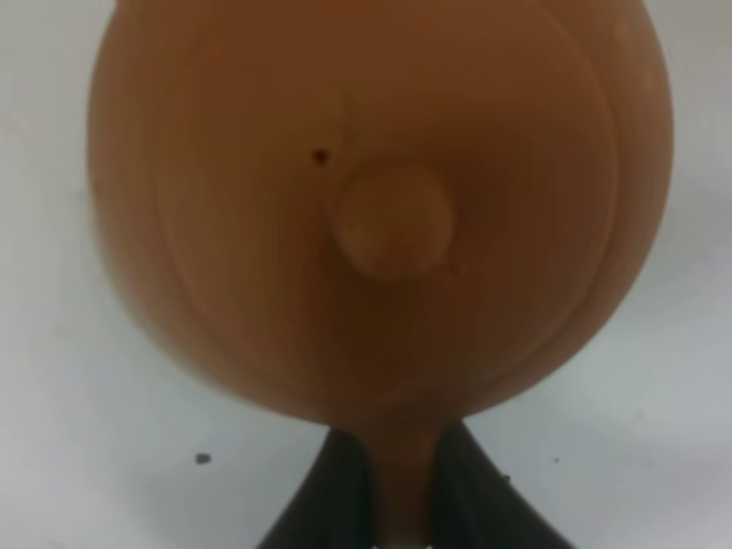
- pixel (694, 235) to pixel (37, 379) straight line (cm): 17.2
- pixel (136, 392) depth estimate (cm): 17.8
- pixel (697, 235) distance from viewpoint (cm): 18.2
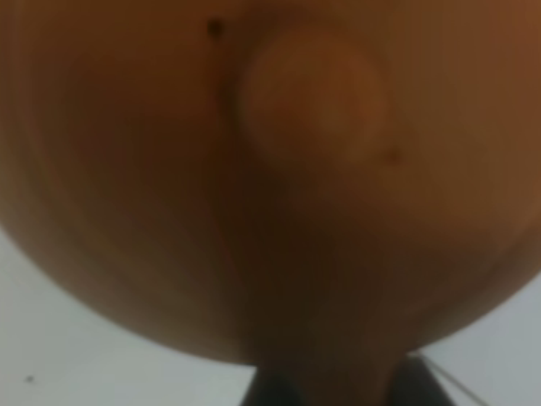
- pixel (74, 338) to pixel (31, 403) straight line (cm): 2.6
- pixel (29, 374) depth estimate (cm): 28.5
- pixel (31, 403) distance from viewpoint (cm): 29.3
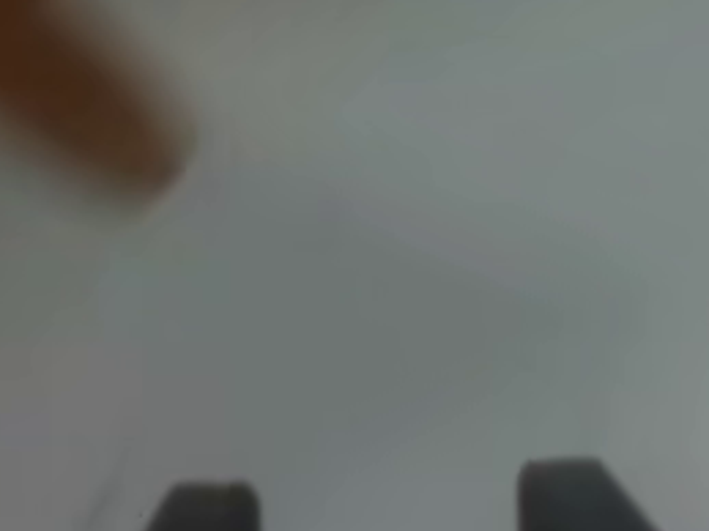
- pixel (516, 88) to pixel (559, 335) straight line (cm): 5.1
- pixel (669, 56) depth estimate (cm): 27.9
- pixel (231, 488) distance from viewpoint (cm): 28.1
